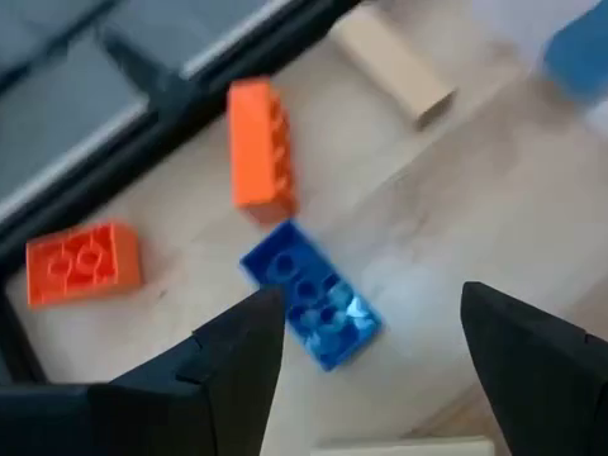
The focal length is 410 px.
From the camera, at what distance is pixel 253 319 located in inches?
3.26

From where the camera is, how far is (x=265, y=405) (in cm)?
8.7

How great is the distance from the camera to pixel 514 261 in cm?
18.9

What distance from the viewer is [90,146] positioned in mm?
240

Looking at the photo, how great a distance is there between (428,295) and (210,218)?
122 mm

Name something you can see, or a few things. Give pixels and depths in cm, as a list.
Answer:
- orange bar (262, 160): 19.7 cm
- orange block (85, 264): 21.3 cm

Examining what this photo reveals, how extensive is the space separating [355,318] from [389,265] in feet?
0.124

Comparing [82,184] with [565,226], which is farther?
[82,184]

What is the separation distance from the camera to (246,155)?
0.652 ft

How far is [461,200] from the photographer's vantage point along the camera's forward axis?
0.203m

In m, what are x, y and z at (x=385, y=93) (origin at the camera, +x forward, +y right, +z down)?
(0.227, 0.046, -0.075)

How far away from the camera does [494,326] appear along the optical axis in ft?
0.277

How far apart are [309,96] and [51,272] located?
0.540ft

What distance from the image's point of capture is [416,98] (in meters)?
0.207

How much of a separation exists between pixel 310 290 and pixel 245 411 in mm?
110

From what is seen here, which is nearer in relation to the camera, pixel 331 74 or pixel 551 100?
pixel 551 100

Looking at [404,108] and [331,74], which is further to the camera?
[331,74]

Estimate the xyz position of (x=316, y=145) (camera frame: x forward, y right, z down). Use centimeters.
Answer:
(22.9, 0.7, -4.6)
